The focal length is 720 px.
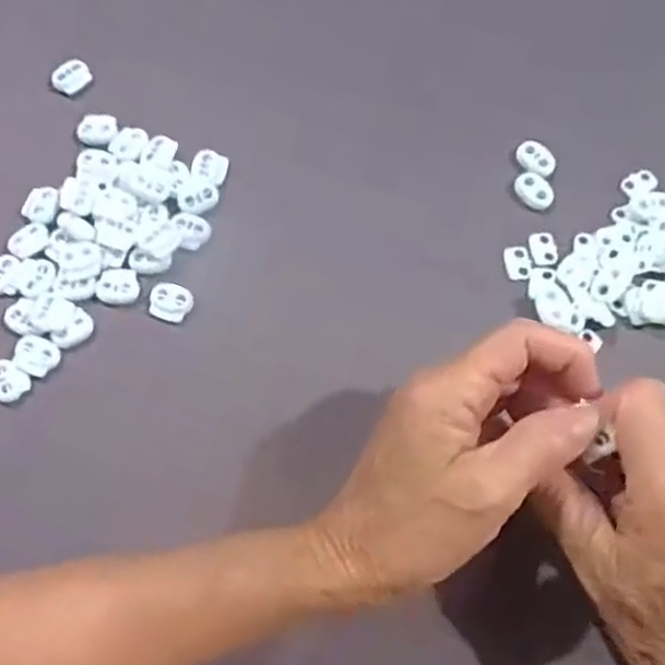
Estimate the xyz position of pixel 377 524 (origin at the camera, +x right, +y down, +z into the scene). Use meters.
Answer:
(0.016, 0.070, 0.258)

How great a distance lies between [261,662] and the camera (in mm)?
295

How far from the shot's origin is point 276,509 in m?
0.336

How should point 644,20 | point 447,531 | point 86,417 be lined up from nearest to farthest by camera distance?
point 447,531 < point 86,417 < point 644,20

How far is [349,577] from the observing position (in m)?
0.256

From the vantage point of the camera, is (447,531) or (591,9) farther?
(591,9)

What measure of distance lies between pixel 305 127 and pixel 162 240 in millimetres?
339

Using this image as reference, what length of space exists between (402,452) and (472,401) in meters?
0.032

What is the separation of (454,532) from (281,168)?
489 mm

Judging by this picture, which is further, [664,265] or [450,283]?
[450,283]

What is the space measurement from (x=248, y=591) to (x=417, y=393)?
0.318ft

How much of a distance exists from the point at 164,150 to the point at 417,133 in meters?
0.370

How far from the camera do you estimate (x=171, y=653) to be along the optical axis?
26.8 cm

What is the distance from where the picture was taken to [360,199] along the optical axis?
0.717 meters

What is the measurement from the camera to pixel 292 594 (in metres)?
0.258

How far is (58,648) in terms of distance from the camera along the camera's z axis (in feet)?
0.834

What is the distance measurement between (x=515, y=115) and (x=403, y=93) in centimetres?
11.0

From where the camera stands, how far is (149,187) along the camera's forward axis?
384 mm

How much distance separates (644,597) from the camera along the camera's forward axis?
25.3 centimetres

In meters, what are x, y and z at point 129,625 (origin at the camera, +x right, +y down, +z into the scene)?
(-0.078, 0.112, 0.263)

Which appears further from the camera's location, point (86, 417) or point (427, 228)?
point (427, 228)

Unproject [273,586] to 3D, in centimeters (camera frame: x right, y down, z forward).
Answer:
(-2.2, 9.4, 25.9)

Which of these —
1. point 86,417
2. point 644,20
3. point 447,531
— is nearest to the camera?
point 447,531
